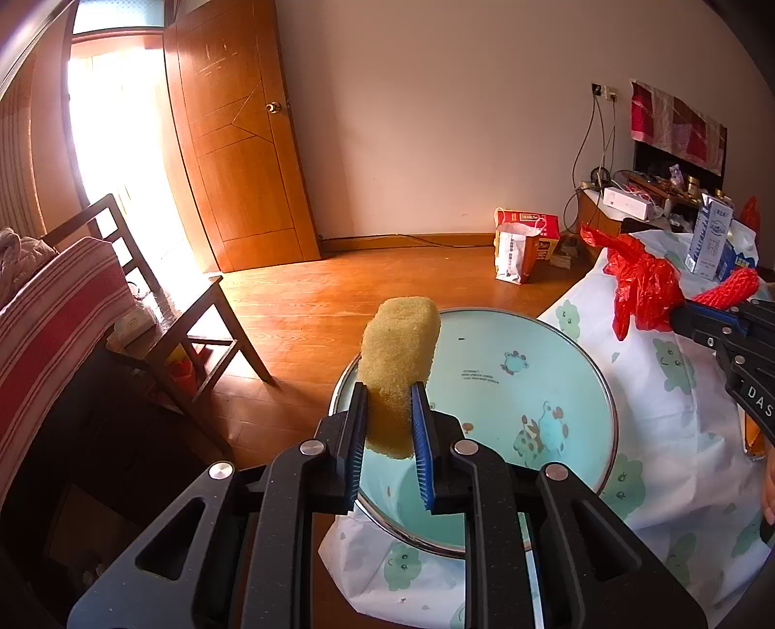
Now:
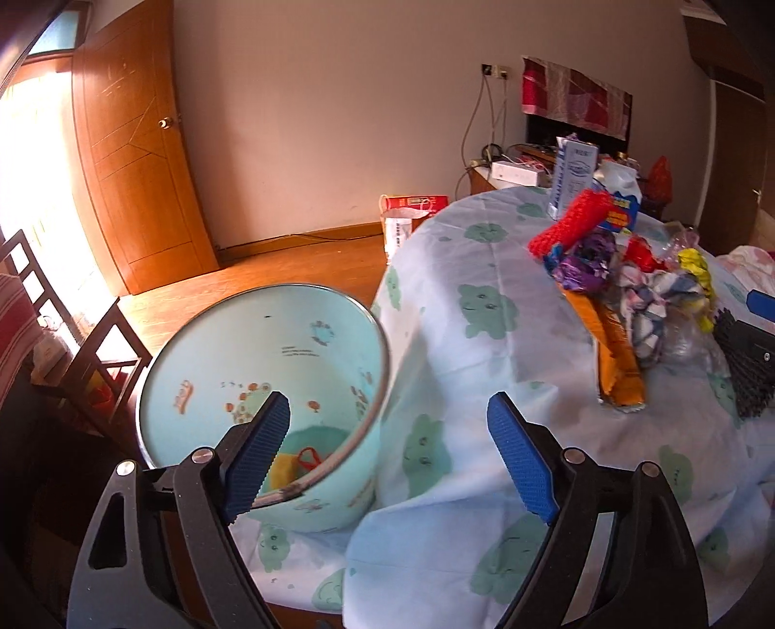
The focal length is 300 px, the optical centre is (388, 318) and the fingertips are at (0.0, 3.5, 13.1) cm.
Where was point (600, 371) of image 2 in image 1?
[746, 429]
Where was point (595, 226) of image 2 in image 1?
[746, 298]
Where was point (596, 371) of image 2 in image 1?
[743, 428]
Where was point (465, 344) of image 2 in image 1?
[662, 396]
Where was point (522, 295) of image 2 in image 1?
[692, 353]
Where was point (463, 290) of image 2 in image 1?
[657, 345]
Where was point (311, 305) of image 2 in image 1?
[512, 335]
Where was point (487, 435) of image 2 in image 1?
[677, 474]
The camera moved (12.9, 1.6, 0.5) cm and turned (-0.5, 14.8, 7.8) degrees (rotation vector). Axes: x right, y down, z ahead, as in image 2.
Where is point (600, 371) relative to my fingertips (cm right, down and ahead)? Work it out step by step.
Match in image 1: (746, 429)
Lens distortion: too large to triangulate
Depth by eye ≈ 14.3 cm
Right of the camera ≈ 12.7 cm
Down from the camera ≈ 3.2 cm
From the fingertips = (right, down, depth) - fingertips = (12.7, 3.2, 14.3) - (0.0, 3.5, 13.1) = (12.7, -0.3, 1.2) cm
If I closed now, would that point be between the fingertips? no
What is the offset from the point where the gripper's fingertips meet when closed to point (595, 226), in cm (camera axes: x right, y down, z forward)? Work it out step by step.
Match in image 1: (746, 298)
Lens distortion: too large to triangulate
Depth by eye ≈ 21.1 cm
Right of the camera ≈ 18.5 cm
Down from the camera ≈ -8.2 cm
From the fingertips = (right, down, depth) - fingertips = (18.5, -8.2, 21.1) - (0.0, 3.5, 13.1) = (18.5, -11.7, 8.0) cm
If I closed now, would that point be between the fingertips? no
